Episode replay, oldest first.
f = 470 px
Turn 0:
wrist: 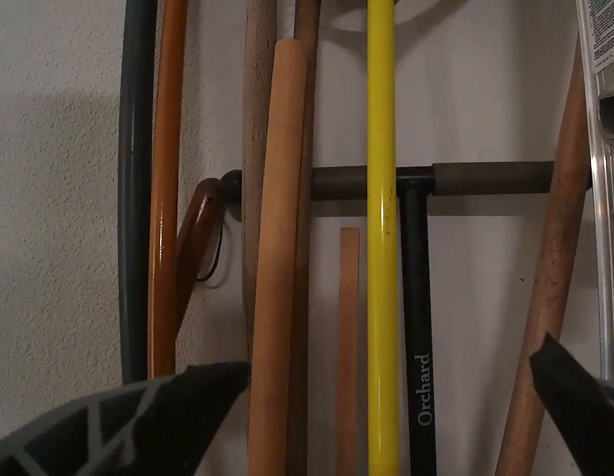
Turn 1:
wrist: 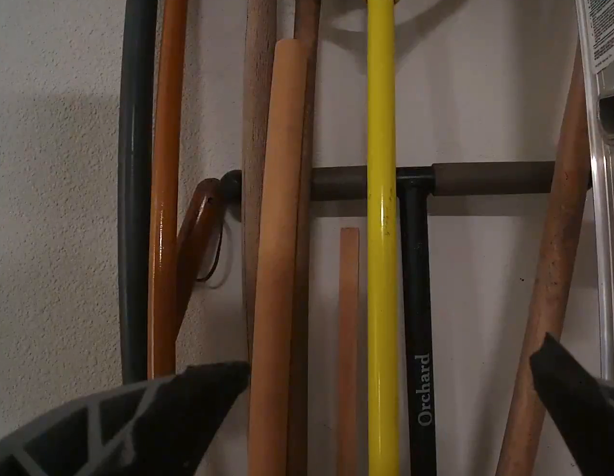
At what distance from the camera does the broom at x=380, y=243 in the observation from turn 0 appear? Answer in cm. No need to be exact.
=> 36 cm.
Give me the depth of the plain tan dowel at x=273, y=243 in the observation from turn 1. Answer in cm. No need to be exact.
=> 40 cm.
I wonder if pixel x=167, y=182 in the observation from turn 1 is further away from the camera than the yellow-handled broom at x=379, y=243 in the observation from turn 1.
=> Yes.
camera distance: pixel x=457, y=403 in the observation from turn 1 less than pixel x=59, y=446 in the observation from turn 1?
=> No.
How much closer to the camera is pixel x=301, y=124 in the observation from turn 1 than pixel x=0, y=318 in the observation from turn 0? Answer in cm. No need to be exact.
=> 10 cm.
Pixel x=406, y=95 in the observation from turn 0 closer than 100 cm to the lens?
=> Yes.
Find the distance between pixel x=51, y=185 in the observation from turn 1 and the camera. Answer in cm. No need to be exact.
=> 51 cm.
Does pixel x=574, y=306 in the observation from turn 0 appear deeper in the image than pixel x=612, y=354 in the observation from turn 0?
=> Yes.
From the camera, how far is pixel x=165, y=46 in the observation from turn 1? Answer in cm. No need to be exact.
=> 45 cm.
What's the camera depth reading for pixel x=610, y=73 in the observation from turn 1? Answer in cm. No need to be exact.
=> 29 cm.
